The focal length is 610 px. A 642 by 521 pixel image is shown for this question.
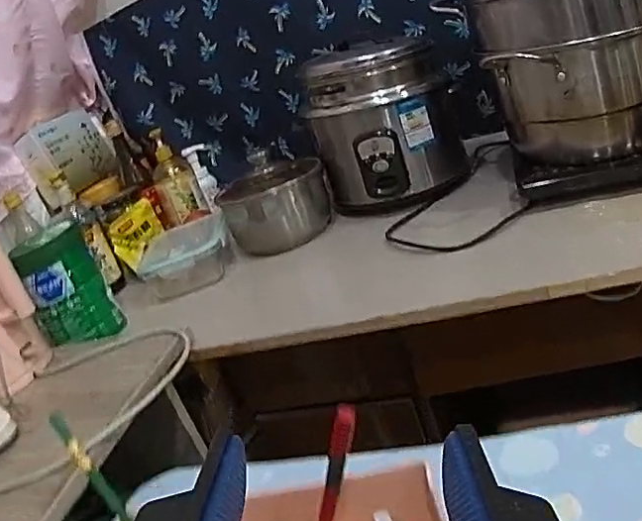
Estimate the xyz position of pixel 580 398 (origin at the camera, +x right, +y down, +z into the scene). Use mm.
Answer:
(502, 264, 1098)

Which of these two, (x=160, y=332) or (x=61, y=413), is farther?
(x=160, y=332)

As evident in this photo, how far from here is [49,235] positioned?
85.5cm

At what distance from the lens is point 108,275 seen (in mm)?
1064

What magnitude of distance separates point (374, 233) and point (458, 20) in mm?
465

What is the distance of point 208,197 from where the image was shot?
1.220m

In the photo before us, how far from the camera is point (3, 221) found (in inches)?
40.28

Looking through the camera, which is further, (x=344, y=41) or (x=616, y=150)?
(x=344, y=41)

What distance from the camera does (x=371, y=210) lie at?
3.269ft

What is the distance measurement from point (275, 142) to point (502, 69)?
0.635 metres

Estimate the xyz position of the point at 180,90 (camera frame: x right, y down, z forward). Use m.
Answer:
(-0.307, -0.373, 1.290)

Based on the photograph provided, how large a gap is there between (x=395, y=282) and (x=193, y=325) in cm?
29.1

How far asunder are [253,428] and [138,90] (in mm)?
796

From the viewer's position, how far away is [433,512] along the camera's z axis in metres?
0.294

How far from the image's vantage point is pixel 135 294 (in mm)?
1047

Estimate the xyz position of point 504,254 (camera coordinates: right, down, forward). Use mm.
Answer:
(224, -9, 728)

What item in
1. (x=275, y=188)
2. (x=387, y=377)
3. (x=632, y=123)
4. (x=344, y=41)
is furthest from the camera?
(x=344, y=41)

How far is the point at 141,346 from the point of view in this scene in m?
0.778

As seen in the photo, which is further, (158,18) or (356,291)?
(158,18)

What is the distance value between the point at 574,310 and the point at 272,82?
77.9 centimetres

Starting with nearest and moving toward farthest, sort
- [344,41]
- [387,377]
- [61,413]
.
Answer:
[61,413], [387,377], [344,41]

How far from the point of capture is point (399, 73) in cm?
91.4

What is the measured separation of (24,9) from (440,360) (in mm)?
1006
